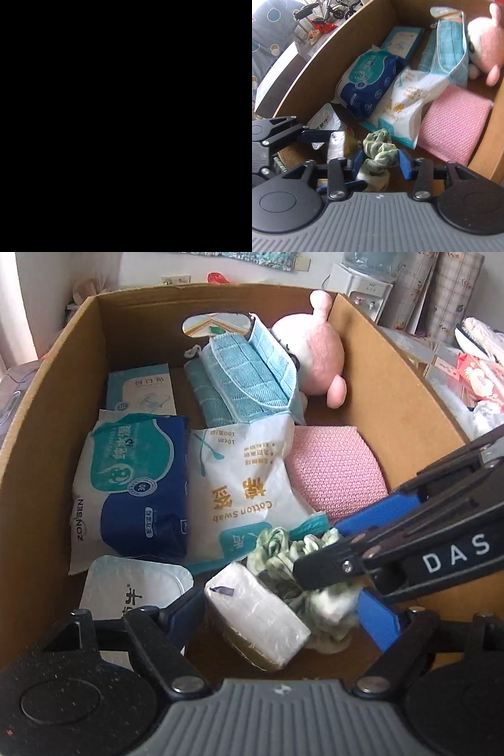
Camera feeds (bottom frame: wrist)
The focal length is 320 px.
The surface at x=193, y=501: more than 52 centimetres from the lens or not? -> no
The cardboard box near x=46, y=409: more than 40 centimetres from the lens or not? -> no
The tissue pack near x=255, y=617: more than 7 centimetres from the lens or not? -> yes
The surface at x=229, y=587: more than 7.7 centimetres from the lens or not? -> yes
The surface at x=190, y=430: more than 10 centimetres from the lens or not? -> yes
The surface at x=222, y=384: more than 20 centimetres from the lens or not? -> yes
